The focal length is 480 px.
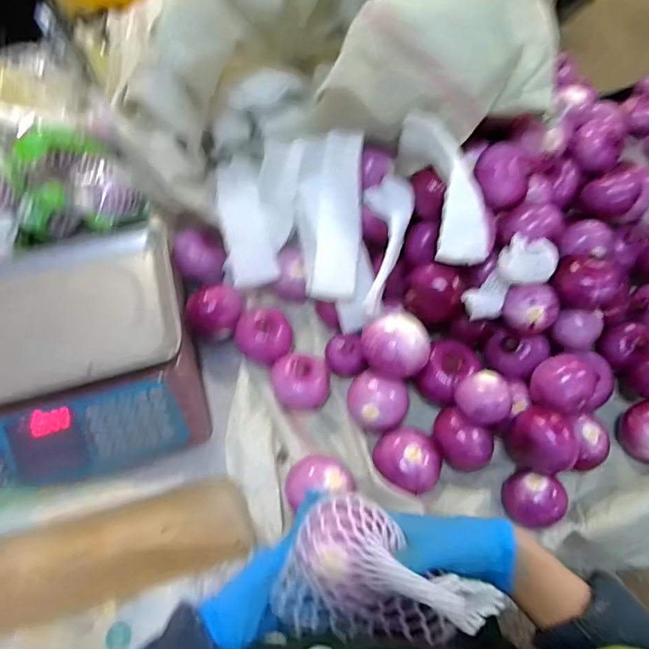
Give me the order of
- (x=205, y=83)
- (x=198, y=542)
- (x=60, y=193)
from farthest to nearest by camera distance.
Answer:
(x=60, y=193), (x=205, y=83), (x=198, y=542)

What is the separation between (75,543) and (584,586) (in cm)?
60.4

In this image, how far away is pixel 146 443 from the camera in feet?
2.285

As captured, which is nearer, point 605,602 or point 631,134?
point 605,602

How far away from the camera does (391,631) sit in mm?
391

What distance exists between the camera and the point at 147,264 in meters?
0.760

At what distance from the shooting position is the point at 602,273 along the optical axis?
66.6 centimetres

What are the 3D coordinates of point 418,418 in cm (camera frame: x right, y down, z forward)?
(14.2, 14.4, 73.7)

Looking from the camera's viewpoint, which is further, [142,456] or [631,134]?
[631,134]

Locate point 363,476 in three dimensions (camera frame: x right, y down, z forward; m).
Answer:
(0.053, 0.210, 0.660)

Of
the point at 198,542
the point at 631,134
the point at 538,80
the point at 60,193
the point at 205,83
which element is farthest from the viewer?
the point at 631,134

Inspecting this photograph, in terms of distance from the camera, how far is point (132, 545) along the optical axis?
0.634 meters

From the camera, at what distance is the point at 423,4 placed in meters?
0.583

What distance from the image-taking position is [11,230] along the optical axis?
0.858 meters

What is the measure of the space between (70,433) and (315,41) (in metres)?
0.731

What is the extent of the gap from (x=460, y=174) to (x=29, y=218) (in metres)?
0.749

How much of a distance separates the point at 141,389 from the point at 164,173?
0.321 metres

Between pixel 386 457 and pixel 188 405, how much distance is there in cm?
29.2

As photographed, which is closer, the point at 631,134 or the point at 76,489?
the point at 76,489

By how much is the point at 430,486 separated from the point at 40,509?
0.545 metres

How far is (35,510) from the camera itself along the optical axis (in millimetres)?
666

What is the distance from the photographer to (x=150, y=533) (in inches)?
25.13

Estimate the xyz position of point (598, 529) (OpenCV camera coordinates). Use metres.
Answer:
(0.357, 0.269, 0.629)
